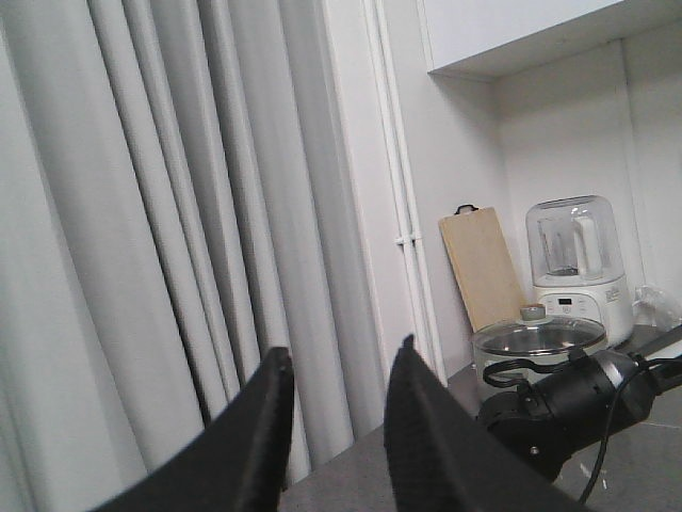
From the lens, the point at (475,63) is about 138.2 centimeters away.
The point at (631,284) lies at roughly 142.9 centimeters from the camera.
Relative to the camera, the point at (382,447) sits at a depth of 94.4 centimeters.
